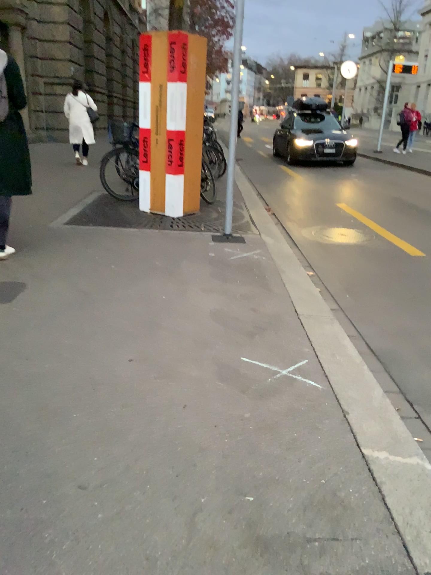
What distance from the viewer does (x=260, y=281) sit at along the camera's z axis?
12.2ft

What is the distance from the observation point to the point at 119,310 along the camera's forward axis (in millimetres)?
2979

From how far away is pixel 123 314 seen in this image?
9.57 feet

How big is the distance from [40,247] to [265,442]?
3019mm

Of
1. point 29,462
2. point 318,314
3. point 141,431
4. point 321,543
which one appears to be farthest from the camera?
point 318,314

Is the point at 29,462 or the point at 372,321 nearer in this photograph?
the point at 29,462

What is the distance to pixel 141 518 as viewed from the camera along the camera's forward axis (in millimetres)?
1471

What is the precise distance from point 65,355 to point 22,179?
202 centimetres

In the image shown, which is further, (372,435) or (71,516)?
(372,435)

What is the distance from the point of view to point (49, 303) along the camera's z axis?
3.02m

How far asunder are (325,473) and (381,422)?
471 millimetres

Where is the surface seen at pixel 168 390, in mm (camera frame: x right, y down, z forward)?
(-210, 497, 2162)

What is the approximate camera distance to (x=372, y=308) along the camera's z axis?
3.50m

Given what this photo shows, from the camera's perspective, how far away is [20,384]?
2133 mm

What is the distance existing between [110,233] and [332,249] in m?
2.26

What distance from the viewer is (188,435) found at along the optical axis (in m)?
1.86

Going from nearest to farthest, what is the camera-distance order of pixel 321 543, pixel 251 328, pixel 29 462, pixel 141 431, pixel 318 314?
1. pixel 321 543
2. pixel 29 462
3. pixel 141 431
4. pixel 251 328
5. pixel 318 314

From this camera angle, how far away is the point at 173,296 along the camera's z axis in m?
3.25

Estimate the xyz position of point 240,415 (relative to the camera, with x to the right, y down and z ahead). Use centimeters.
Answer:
(11, 57, 201)

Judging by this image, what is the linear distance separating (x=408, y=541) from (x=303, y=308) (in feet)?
6.11

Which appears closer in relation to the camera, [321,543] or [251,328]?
[321,543]

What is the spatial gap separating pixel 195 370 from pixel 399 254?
127 inches

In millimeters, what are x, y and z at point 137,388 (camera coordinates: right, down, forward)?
(-352, 487, 2160)
